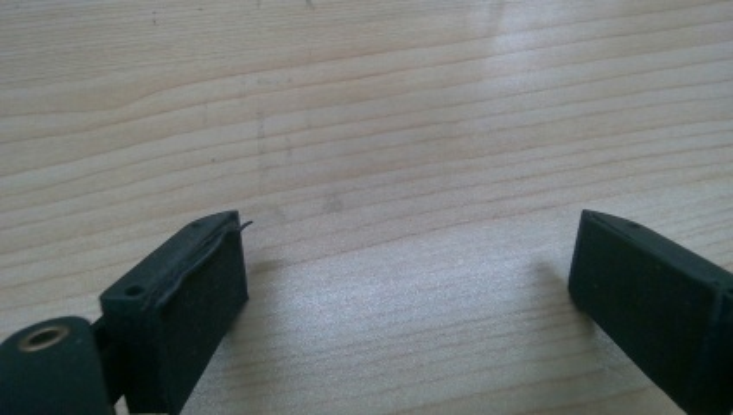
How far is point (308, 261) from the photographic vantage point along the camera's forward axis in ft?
0.345

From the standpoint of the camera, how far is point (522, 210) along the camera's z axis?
11.2 cm

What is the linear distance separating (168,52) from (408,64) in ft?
0.300

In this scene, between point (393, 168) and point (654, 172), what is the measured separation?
0.273 ft

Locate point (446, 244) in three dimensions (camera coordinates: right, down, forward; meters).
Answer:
(0.023, 0.011, 0.107)

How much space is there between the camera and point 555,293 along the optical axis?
0.101 meters

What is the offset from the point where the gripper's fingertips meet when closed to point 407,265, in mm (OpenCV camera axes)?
(1, 10, -8)

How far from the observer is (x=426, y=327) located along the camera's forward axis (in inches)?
3.83

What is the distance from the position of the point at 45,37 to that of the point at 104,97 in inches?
1.80

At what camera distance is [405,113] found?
12.8 centimetres

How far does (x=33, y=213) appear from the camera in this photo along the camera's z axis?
11.2cm

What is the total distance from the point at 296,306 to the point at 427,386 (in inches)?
1.53

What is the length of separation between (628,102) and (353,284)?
11.5cm

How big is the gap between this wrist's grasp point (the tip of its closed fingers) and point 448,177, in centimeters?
2.2

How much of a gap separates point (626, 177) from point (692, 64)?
2.41 inches

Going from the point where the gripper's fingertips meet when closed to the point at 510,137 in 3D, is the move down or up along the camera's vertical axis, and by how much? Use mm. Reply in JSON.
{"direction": "up", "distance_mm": 30}

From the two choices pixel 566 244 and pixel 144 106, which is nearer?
pixel 566 244

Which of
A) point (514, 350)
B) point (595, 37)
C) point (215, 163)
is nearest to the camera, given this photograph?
point (514, 350)

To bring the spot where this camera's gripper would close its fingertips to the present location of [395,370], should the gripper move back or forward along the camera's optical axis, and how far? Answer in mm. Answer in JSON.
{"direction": "back", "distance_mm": 19}

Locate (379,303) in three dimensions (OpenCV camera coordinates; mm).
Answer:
(4, 26, 100)

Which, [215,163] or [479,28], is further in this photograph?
[479,28]

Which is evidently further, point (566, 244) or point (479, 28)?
point (479, 28)

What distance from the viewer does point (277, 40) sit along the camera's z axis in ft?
0.472

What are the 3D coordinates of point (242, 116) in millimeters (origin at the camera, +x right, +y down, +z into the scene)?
(-42, -31, 127)

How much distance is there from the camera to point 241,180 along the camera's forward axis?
4.58 inches

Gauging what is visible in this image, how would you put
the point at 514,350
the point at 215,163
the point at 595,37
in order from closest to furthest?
the point at 514,350 → the point at 215,163 → the point at 595,37

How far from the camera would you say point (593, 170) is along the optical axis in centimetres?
11.8
